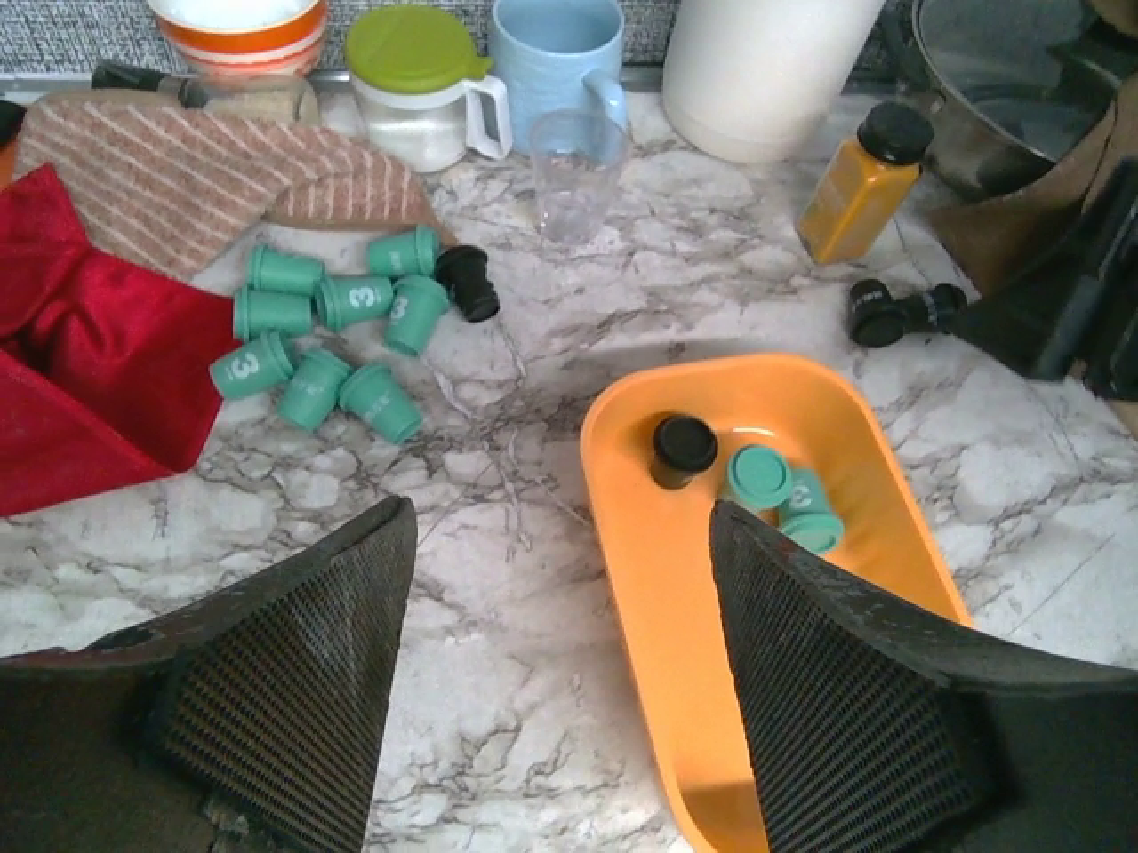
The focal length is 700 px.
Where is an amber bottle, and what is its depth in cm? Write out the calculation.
Location: (872, 176)
Edge pixels: (831, 162), (897, 206)
Apparent size = sqrt((897 - 831)^2 + (206 - 162)^2) = 79 px
Real size ≈ 5.3 cm
Depth = focal length * real size / apparent size = 700 * 5.3 / 79 = 47.0 cm
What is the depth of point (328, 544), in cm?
11.4
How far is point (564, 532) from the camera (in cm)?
39.5
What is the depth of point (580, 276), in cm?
48.0
